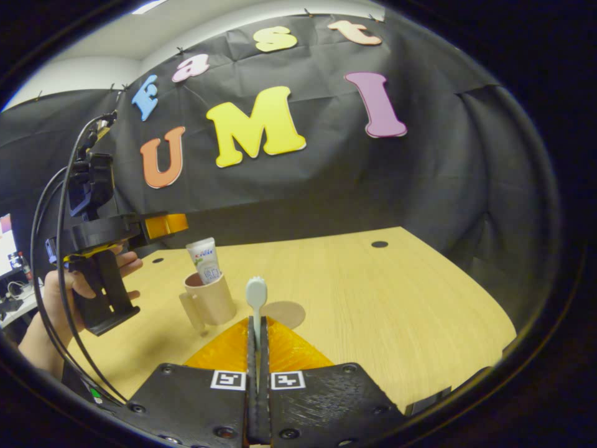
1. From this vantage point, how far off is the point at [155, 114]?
I'd estimate 0.763 m.
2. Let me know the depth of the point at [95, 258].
I'd say 0.116 m.
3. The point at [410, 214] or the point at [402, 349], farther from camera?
The point at [410, 214] is farther.
